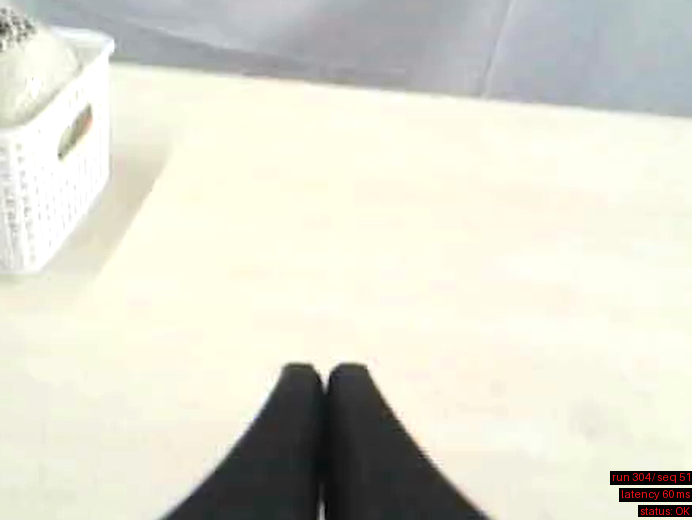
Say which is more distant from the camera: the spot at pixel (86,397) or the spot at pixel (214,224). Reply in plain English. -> The spot at pixel (214,224) is deeper.
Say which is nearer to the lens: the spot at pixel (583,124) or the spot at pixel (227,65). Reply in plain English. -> The spot at pixel (583,124) is closer.
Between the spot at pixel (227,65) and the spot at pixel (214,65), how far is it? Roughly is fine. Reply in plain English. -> I get 18 millimetres.
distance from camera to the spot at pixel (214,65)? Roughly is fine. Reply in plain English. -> Close to 1058 millimetres.
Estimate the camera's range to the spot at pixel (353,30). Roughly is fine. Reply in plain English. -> Roughly 1011 millimetres from the viewpoint.
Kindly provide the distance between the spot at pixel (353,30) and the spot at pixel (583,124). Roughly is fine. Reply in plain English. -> Roughly 449 millimetres.
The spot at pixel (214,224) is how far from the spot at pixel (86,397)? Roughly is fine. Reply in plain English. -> It's about 158 millimetres.
